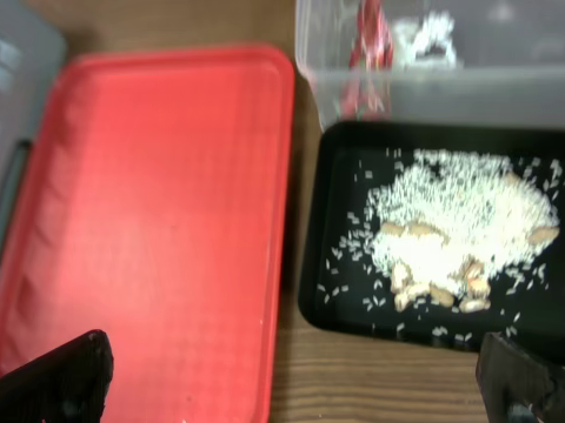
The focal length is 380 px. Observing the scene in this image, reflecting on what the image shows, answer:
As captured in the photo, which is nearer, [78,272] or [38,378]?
[38,378]

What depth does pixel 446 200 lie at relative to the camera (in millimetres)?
341

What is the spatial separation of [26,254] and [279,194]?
0.286 meters

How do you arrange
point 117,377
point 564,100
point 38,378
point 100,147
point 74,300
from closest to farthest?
point 38,378 < point 564,100 < point 117,377 < point 74,300 < point 100,147

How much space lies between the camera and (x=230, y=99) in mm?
423

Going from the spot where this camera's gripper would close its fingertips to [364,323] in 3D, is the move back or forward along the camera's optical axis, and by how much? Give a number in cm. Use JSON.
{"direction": "forward", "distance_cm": 23.1}

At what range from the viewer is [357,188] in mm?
363

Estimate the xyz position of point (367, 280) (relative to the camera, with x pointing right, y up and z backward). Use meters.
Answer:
(0.076, -0.061, -0.336)

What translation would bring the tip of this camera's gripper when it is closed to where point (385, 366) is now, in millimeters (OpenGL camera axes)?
(83, -94, -219)

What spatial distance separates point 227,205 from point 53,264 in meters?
0.198

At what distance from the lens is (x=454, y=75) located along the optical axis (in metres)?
0.269

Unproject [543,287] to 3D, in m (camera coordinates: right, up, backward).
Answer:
(0.215, -0.062, -0.305)

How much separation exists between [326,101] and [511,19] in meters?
0.229

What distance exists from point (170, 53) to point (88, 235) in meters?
0.224

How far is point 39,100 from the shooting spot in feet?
1.518

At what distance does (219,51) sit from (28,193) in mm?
266

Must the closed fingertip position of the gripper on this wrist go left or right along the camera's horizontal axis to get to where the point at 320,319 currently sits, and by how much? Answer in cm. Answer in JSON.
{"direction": "right", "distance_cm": 3.1}

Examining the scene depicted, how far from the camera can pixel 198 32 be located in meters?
0.465

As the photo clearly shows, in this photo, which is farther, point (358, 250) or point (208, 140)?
point (208, 140)

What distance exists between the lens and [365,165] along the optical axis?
36.9 cm

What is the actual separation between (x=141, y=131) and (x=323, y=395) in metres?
0.333

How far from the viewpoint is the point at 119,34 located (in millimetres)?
492

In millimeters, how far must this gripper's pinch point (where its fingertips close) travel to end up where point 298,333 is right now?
253

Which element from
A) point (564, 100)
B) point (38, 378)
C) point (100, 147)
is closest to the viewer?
point (38, 378)

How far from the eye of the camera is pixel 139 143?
431mm

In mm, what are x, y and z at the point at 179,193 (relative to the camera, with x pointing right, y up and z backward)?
(-107, 19, -402)

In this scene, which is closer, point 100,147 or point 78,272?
point 78,272
